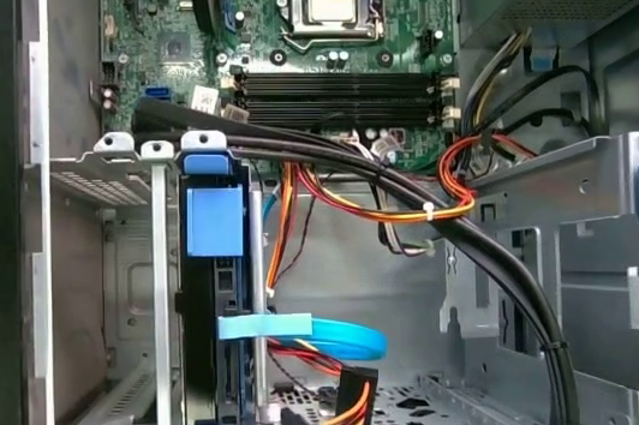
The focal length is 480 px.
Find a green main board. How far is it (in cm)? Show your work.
Pixel: (155, 45)
Endpoints: (101, 46), (453, 46)
Size in the image = 453 − 101 = 352 px
Actual size ≈ 24.5 cm
Depth = focal length × actual size / size in the image = 480 × 24.5 / 352 = 33.4 cm
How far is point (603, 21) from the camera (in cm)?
31.3
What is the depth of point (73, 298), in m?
0.26
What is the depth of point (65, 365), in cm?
23.4
